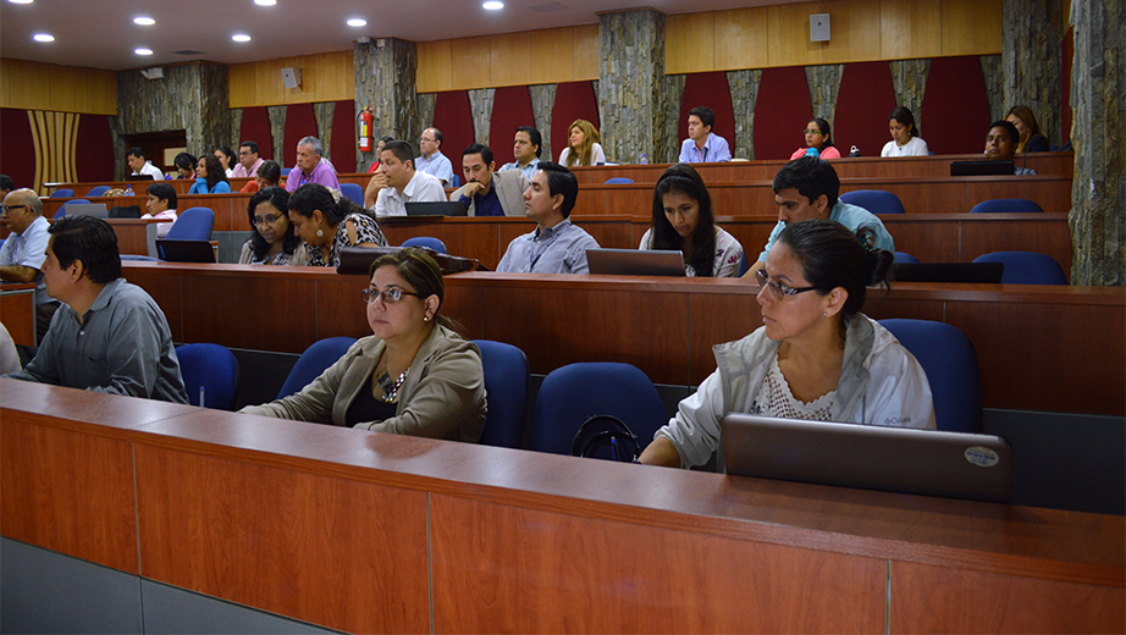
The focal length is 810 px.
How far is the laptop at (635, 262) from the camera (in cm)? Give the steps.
Endpoints: (586, 260), (685, 264)
Real span ≈ 33.6 cm
Span in the image = √((685 - 586)² + (264 - 260)²) = 99 px
Distance = focal length × real span / span in the image = 810 × 33.6 / 99 = 274.9 cm
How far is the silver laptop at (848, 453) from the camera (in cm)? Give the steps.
Endpoints: (720, 440), (1012, 471)
Real span ≈ 38.3 cm
Span in the image = √((1012 - 720)² + (471 - 440)²) = 294 px
Distance = focal length × real span / span in the image = 810 × 38.3 / 294 = 105.5 cm
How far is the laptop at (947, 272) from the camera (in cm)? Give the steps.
Endpoints: (891, 272), (1003, 272)
Real span ≈ 32.9 cm
Span in the image = 1003 - 891 = 112 px
Distance = focal length × real span / span in the image = 810 × 32.9 / 112 = 237.9 cm
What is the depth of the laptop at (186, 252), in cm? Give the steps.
Endpoints: (157, 250), (214, 252)
Real span ≈ 28.2 cm
Span in the image = √((214 - 157)² + (252 - 250)²) = 57 px
Distance = focal length × real span / span in the image = 810 × 28.2 / 57 = 400.7 cm
